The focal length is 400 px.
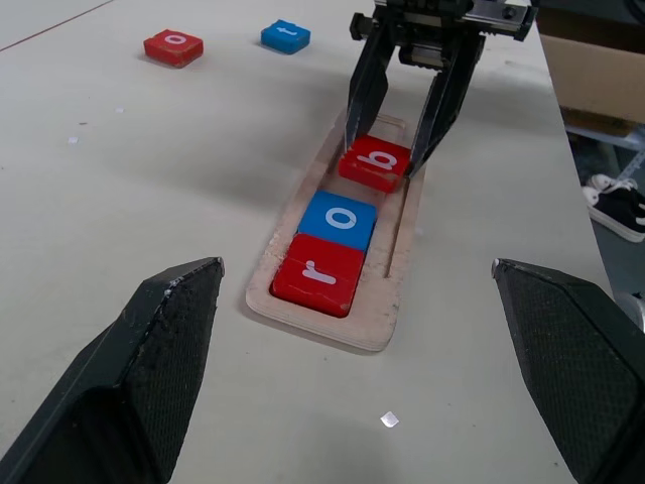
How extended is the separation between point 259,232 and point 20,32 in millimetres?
249

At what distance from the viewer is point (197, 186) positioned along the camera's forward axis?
199 millimetres

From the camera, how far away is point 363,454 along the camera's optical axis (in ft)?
0.42

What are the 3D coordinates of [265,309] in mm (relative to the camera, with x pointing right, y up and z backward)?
(-22, -24, -153)

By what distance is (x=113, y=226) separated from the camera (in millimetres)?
174

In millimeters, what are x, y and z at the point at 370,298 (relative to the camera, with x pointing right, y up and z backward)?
(19, -22, -161)

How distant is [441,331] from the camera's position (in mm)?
162

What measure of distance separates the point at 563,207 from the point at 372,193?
11.9cm

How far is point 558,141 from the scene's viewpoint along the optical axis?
288mm

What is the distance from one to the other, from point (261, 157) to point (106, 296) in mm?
109

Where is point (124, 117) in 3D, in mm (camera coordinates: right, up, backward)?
(-115, 74, -229)

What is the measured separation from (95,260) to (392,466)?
13.6 centimetres

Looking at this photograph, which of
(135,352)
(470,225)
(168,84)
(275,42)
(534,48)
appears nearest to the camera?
(135,352)

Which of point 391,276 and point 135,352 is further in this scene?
point 391,276

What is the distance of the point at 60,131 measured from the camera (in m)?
0.21

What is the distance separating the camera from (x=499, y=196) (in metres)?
0.23

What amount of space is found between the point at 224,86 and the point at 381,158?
13.4 cm

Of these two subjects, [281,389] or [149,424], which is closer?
[149,424]

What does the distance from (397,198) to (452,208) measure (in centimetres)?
3.3

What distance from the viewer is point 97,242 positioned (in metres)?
0.17

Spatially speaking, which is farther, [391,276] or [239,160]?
[239,160]

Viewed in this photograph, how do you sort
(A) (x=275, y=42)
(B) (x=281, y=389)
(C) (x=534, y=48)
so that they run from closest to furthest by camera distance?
(B) (x=281, y=389) → (A) (x=275, y=42) → (C) (x=534, y=48)

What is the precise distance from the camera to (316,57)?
12.56 inches
